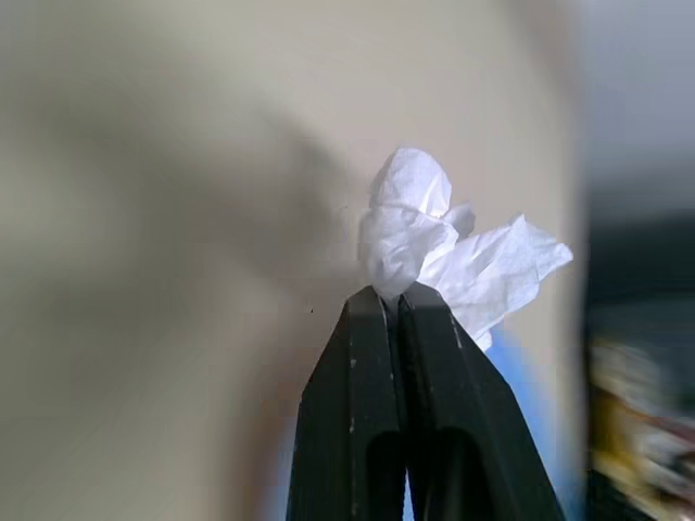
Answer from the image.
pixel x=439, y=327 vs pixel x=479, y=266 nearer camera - Pixel x=439, y=327
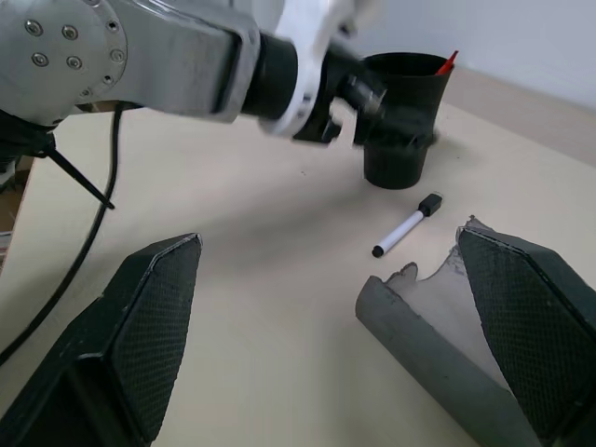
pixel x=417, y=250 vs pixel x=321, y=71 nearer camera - Pixel x=321, y=71
